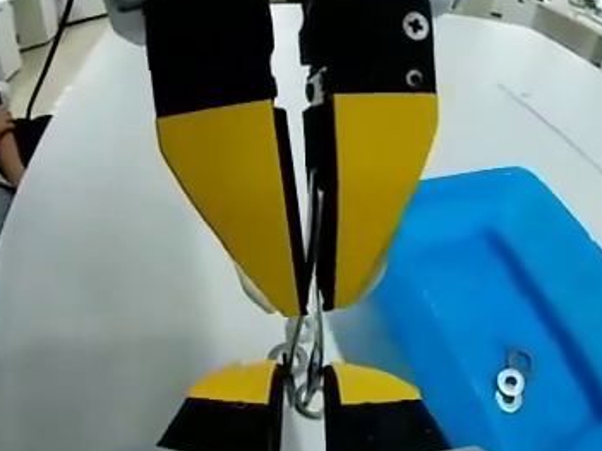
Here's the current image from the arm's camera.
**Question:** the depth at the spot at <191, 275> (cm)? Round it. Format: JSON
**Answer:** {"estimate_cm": 20}

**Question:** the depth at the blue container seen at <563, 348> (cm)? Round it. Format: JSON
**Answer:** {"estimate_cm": 16}

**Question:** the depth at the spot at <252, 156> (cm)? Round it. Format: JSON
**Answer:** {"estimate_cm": 6}

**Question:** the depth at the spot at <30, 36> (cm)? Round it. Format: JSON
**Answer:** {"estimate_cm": 278}

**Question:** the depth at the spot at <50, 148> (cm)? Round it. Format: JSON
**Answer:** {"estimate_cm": 28}

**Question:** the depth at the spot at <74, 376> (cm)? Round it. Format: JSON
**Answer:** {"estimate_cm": 15}

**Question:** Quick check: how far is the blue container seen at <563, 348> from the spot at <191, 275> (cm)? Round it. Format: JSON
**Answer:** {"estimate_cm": 22}

